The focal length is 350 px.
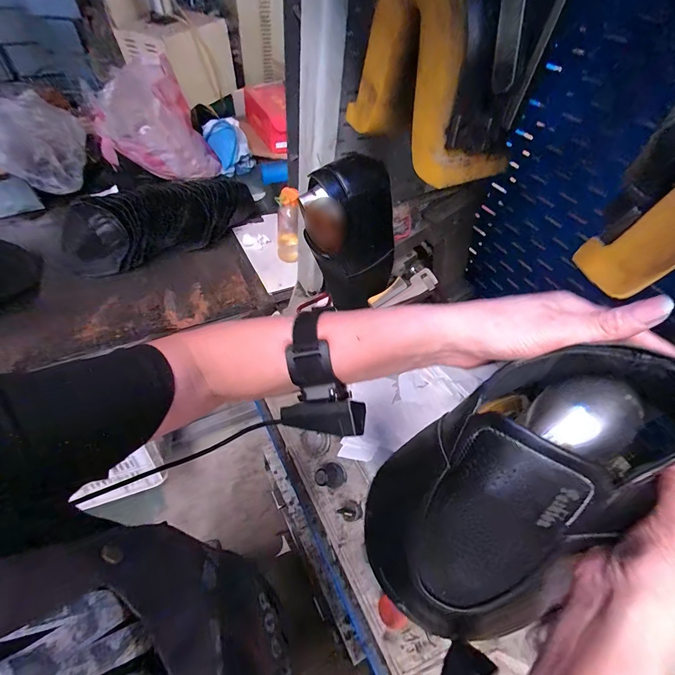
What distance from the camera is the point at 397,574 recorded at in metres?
0.261

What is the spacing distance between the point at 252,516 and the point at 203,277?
841mm

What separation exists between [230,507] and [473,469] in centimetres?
123.5

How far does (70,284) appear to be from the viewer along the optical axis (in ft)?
2.971

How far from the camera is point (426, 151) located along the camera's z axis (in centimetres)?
37.4

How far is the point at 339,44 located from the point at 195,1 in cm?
112.9

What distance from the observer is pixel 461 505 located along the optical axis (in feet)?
0.780

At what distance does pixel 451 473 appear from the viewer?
237 millimetres

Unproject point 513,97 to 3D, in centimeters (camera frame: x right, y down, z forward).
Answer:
(16.5, -22.5, 32.7)

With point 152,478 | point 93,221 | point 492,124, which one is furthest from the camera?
point 152,478

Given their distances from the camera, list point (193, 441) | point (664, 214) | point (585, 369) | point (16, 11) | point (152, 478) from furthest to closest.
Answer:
point (16, 11) → point (193, 441) → point (152, 478) → point (585, 369) → point (664, 214)

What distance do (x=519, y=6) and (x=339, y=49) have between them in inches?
9.53

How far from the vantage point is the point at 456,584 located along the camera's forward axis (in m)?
0.245

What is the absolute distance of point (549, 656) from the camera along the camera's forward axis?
20.6 cm

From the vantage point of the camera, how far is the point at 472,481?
0.231 metres

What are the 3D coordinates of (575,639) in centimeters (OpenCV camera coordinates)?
(13.7, 17.3, 20.0)

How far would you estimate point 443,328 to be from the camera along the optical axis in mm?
247

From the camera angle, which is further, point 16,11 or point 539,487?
point 16,11

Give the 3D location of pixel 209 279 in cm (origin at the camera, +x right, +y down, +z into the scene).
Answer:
(-36.2, -16.5, 98.3)

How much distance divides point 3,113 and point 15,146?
92 millimetres

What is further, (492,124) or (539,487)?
(492,124)

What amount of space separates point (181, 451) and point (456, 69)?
1.393m
